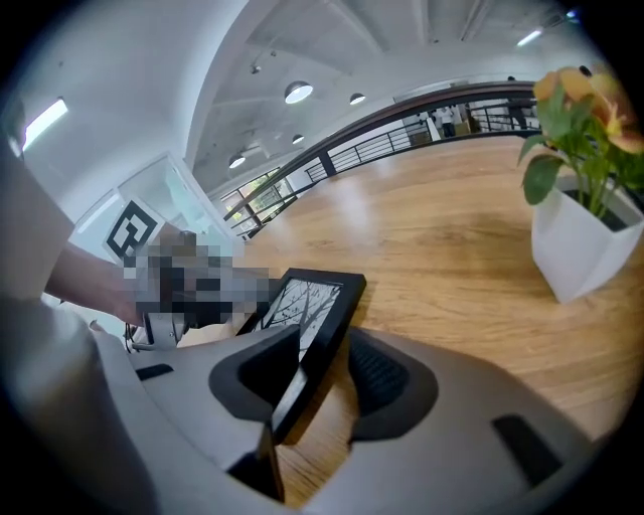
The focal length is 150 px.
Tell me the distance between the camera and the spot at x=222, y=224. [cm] Depth: 210.2 cm.
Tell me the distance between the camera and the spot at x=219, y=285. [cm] Close to 12.7 cm.
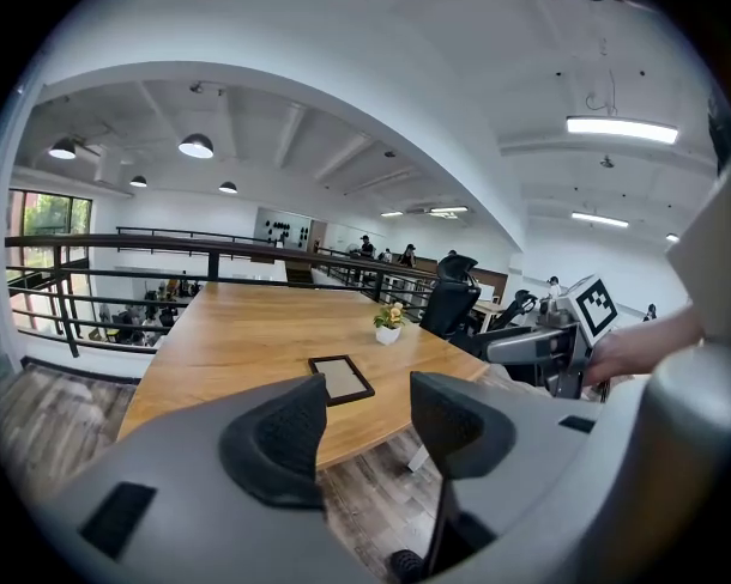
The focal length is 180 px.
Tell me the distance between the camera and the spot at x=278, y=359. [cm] Depth: 42.1 cm.
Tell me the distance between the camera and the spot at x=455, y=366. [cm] Close to 55.8 cm.
